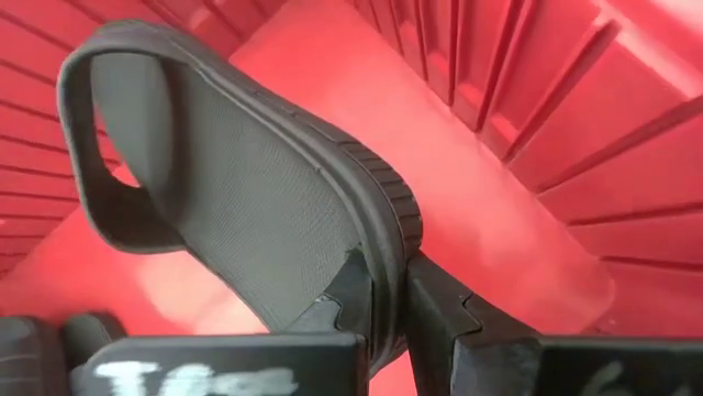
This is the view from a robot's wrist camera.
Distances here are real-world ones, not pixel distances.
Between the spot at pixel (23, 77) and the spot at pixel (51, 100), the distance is thirty millimetres.
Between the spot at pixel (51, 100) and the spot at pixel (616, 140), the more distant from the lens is the spot at pixel (51, 100).
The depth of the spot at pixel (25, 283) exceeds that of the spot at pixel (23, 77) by one hundred fifty millimetres.
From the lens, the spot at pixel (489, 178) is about two hundred ninety-nine millimetres away.
